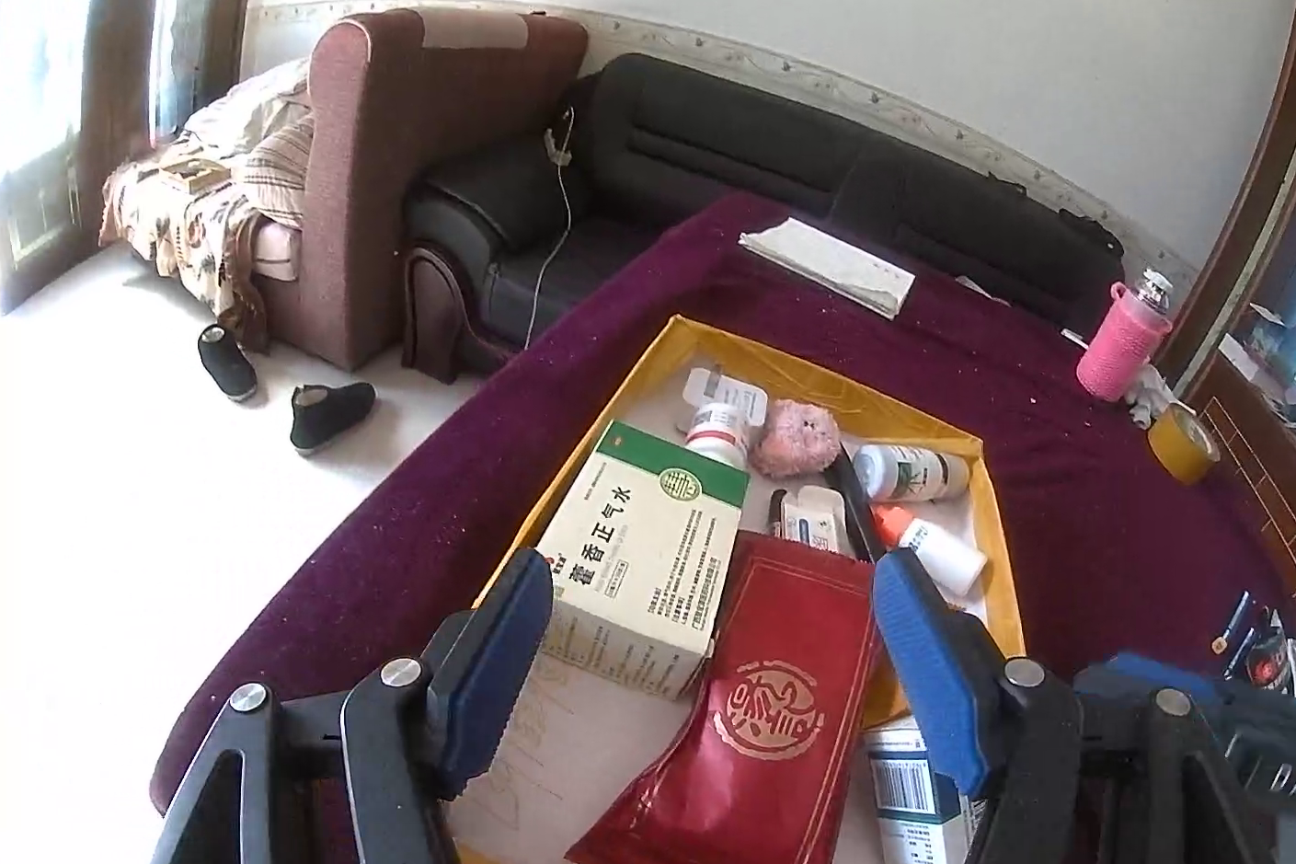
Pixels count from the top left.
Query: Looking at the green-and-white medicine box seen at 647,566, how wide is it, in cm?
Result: 6.8 centimeters
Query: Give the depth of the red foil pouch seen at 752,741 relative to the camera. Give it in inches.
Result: 6.5 inches
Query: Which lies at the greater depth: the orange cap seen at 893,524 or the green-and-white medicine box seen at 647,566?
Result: the orange cap
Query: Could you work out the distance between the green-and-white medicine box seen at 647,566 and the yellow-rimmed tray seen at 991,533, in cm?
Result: 20.3 centimeters
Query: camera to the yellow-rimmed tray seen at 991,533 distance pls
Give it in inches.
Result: 11.2 inches
